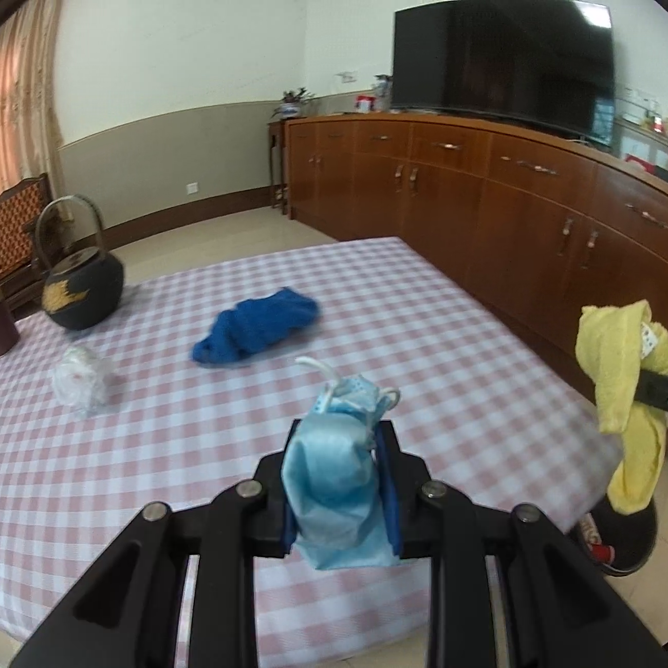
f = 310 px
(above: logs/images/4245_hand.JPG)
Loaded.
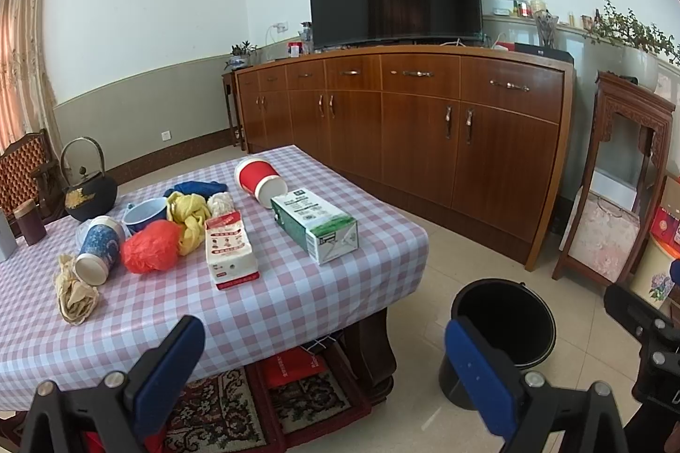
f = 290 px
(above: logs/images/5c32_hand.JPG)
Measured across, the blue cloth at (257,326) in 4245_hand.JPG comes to 5 cm.
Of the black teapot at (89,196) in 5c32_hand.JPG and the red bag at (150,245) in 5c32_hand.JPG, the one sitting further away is the black teapot.
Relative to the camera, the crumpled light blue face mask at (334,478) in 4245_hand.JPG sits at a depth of 8 cm.
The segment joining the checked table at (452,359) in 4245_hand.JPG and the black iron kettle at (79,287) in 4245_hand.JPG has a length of 46 cm.
